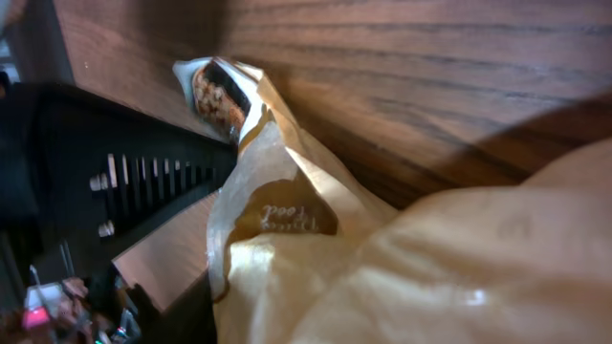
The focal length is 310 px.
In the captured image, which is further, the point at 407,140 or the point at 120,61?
the point at 120,61

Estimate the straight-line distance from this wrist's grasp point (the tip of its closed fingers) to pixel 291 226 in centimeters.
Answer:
1.8

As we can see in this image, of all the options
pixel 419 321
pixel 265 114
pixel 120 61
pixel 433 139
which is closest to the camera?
pixel 419 321

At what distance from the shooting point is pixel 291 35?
4.45 inches

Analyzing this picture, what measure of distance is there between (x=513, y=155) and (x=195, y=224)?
20.9 centimetres

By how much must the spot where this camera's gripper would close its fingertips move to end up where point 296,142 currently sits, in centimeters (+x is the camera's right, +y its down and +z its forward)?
(-0.2, -4.4, 1.4)

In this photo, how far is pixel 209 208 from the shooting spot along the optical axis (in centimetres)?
20.6

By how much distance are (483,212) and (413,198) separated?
0.091ft

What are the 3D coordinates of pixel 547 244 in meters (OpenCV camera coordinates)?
(0.049, 0.015, 0.062)

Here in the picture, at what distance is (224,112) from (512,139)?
110mm

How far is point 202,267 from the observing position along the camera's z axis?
9.83 inches

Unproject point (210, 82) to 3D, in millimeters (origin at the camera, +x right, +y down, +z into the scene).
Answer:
(-41, -39, 137)

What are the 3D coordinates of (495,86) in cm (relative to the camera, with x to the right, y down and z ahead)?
(4.7, -2.0, 7.5)

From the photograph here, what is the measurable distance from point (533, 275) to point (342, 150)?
6.7 centimetres

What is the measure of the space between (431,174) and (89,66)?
12.81 inches

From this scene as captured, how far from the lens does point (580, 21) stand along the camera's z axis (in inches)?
2.42

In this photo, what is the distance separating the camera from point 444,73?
8.2 cm

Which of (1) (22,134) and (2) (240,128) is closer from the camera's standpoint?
(1) (22,134)

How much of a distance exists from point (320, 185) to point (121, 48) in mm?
207

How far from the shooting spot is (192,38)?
158 mm

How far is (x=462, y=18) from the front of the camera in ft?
0.246

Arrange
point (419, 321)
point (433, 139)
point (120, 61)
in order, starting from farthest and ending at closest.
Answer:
point (120, 61), point (433, 139), point (419, 321)

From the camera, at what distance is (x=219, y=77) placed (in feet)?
0.438

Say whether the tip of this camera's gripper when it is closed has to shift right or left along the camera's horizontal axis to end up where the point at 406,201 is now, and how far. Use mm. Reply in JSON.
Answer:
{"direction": "right", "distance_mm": 34}

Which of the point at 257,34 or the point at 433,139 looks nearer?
the point at 433,139

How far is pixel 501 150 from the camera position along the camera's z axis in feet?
0.256

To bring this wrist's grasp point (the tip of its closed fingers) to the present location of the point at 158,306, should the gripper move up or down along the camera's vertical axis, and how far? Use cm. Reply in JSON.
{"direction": "down", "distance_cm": 14.2}
